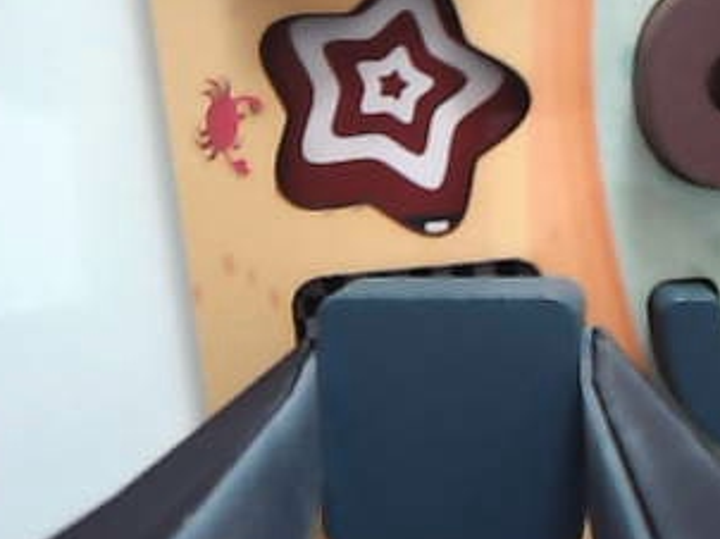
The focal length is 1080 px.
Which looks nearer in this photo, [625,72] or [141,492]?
[141,492]

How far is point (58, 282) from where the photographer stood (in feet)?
0.480

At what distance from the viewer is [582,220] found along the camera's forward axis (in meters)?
0.141

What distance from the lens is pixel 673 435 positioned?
0.090 m

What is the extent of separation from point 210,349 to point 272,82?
36 mm

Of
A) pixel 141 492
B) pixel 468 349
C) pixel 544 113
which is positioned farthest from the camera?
pixel 544 113

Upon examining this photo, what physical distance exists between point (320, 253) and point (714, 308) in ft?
0.171

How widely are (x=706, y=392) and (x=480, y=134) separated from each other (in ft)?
0.148

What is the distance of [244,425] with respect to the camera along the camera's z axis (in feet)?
0.325

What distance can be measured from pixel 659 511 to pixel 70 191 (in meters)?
0.092

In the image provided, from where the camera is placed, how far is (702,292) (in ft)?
0.455

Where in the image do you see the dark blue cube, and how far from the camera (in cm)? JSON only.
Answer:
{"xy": [456, 418], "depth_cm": 11.4}

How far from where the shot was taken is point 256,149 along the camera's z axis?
0.464 feet

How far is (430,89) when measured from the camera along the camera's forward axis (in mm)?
142

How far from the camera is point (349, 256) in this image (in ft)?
0.474

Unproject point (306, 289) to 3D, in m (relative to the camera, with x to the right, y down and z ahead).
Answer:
(-0.007, 0.003, 0.146)

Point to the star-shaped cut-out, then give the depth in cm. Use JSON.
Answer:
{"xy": [394, 98], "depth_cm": 14.2}

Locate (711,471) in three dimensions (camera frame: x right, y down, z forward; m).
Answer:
(0.027, 0.016, 0.082)

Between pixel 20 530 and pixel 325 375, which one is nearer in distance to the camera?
pixel 325 375
